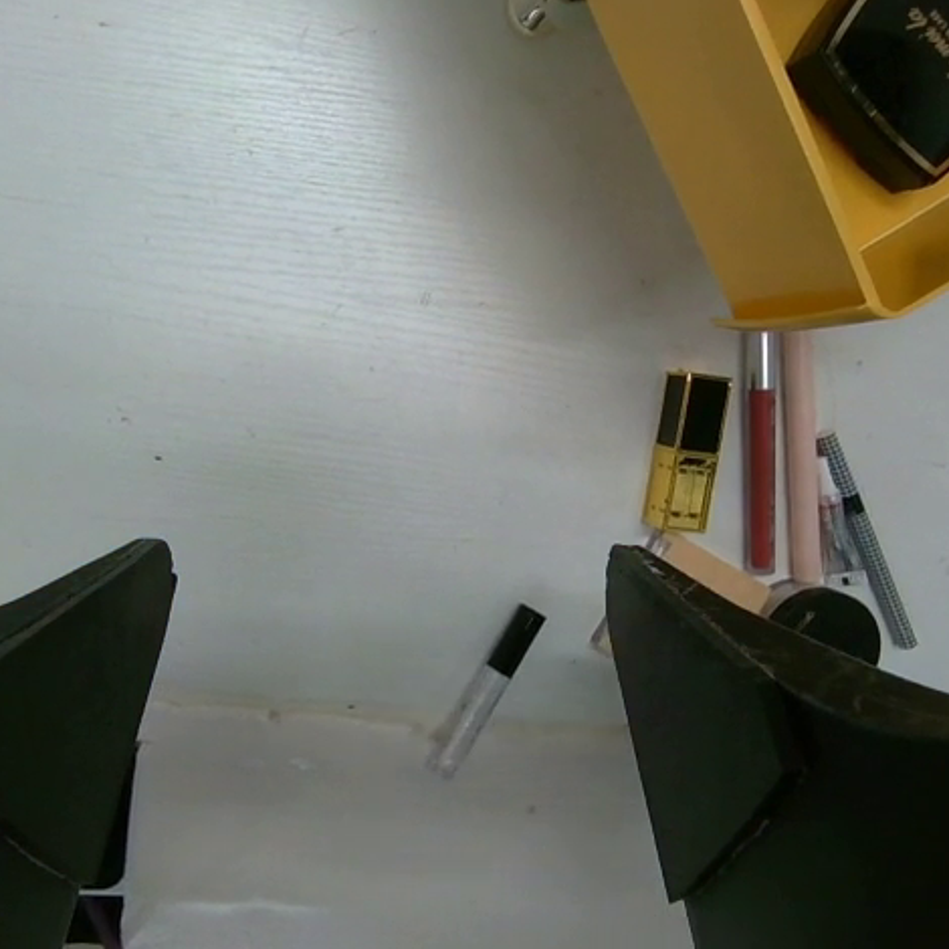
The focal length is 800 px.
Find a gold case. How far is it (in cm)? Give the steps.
Location: (689, 451)
Edge pixels: (672, 532), (699, 375)
Apparent span = √((699 - 672)² + (532 - 375)²) = 159 px
Physical span ≈ 7.4 cm
Distance = focal length × physical span / apparent span = 800 × 7.4 / 159 = 37.2 cm
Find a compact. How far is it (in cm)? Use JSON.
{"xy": [911, 71], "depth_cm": 25.2}
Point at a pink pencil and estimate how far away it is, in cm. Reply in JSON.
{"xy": [796, 455], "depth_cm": 38.9}
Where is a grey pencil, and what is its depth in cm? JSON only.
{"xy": [863, 536], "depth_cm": 40.3}
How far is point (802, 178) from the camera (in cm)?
20.4
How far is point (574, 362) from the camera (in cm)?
37.2
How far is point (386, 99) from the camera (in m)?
0.34
